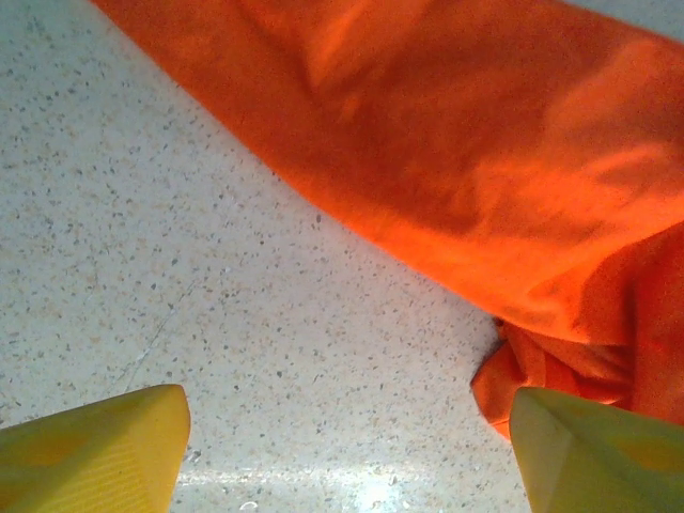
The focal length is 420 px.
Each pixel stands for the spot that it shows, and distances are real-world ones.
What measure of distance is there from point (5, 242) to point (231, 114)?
5.70 inches

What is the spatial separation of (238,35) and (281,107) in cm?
5.0

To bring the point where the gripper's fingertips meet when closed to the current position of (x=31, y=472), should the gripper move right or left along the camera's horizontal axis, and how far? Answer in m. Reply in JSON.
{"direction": "left", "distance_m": 0.046}

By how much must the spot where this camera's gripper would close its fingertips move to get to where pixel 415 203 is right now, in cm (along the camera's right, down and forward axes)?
(4.4, -6.6, 16.3)

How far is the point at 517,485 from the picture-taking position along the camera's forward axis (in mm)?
324

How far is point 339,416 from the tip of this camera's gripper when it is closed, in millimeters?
202

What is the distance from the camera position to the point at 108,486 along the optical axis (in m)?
0.065

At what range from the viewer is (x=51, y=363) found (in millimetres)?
231

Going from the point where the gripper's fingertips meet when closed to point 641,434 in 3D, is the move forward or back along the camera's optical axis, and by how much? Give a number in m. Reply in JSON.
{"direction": "back", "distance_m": 0.023}

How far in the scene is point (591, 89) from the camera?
0.215 meters

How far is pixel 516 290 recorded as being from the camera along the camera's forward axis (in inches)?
10.34

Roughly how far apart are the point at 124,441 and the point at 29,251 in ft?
0.700

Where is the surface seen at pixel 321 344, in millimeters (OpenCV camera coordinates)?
(-14, 59, 279)

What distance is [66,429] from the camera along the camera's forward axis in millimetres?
71

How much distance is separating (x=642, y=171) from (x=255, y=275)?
228mm

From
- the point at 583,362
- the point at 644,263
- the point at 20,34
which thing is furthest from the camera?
the point at 583,362

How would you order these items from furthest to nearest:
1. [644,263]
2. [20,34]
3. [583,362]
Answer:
[583,362]
[644,263]
[20,34]

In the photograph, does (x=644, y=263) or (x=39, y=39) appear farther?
(x=644, y=263)

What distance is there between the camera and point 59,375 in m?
0.232

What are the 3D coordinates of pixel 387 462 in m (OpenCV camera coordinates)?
(0.032, 0.145, 0.291)

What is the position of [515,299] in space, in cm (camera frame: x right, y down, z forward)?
(11.3, 2.8, 26.9)

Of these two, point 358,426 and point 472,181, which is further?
point 358,426

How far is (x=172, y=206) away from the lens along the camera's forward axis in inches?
9.94

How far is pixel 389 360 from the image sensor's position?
29.3cm

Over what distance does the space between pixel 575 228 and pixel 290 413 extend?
0.681 ft

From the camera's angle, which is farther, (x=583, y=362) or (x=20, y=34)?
(x=583, y=362)

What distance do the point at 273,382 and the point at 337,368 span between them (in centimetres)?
4.4
